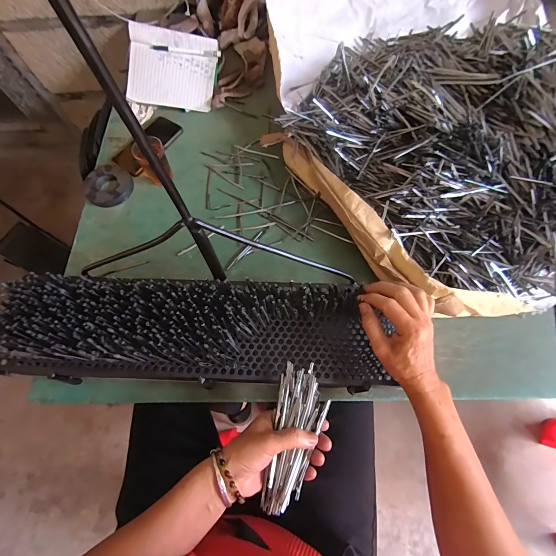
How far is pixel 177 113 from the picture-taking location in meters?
0.71

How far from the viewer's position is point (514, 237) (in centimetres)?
47.0

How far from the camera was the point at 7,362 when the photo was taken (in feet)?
1.36

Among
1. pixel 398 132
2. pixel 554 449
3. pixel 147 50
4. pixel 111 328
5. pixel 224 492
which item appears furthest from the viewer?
pixel 554 449

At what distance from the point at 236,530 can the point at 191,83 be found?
87.3 cm

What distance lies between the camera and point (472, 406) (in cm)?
101.9

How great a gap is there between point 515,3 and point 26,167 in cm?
183.8

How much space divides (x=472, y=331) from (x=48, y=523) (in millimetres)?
1341

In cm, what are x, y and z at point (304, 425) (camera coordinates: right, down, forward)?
(3.2, 17.9, 35.8)

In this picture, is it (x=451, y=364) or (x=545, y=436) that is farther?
(x=545, y=436)

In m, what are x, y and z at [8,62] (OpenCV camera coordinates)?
(-0.940, -0.750, 1.026)

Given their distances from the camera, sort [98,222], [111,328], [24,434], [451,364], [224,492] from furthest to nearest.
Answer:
[24,434], [98,222], [451,364], [111,328], [224,492]

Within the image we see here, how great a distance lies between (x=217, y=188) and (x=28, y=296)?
37.8 centimetres

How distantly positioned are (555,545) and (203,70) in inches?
64.88

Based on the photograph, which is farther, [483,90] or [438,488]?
[483,90]

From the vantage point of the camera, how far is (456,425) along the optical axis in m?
0.32

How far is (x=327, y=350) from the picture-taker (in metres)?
0.41

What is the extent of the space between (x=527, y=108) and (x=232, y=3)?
2.510ft

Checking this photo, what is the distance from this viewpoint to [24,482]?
0.96 meters

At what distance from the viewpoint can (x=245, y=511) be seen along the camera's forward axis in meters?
0.41

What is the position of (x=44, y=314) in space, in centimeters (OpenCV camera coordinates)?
(-31.4, 4.9, 39.7)

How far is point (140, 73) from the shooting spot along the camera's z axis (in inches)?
27.54

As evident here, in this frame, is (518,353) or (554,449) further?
(554,449)
